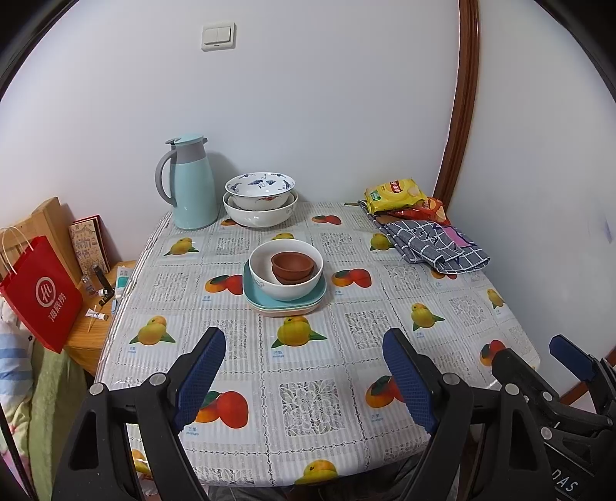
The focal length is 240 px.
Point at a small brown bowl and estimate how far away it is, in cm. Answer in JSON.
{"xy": [293, 265], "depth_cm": 41.4}
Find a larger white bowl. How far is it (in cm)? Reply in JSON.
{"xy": [261, 213], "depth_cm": 52.7}
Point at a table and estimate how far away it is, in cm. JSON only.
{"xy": [454, 332], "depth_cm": 38.2}
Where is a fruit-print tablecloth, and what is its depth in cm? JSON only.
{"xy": [308, 401], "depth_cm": 28.5}
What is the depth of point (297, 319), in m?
0.392
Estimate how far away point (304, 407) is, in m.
0.279
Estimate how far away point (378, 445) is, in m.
0.236
